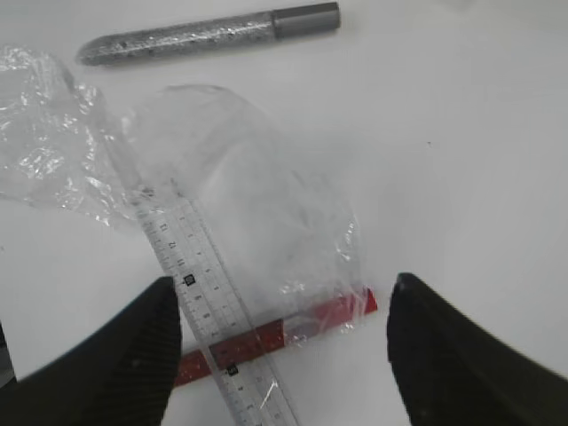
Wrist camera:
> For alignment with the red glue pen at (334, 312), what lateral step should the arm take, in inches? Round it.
About 1 inch right.
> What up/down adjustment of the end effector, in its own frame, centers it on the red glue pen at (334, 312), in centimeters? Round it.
It's 8 centimeters down in the gripper's frame.
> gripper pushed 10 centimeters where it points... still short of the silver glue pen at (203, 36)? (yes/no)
Yes.
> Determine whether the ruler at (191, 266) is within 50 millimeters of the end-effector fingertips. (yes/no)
No.
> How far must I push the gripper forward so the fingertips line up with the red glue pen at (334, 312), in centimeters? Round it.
Around 9 centimeters forward.
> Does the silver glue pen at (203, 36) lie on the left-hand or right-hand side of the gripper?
Left, judging by the image.
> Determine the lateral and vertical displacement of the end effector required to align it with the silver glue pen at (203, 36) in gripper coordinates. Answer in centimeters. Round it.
Go 4 centimeters left and 6 centimeters up.
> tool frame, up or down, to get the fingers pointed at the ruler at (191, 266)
The gripper should go down.
